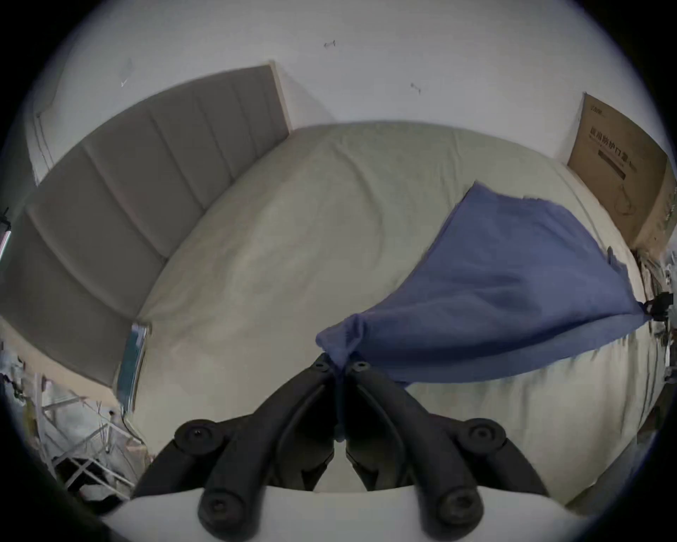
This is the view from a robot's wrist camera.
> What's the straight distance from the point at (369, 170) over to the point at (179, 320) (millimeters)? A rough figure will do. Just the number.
459
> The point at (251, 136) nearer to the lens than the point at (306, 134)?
yes
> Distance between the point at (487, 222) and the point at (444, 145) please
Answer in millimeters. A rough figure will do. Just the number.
373
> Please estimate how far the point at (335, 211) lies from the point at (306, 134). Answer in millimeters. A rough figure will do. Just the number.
577
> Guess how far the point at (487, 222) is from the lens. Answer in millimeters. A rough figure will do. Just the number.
268
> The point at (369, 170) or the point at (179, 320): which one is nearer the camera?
point at (179, 320)
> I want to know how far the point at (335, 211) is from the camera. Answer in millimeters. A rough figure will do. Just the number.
327
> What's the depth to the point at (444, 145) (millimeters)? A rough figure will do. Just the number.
477
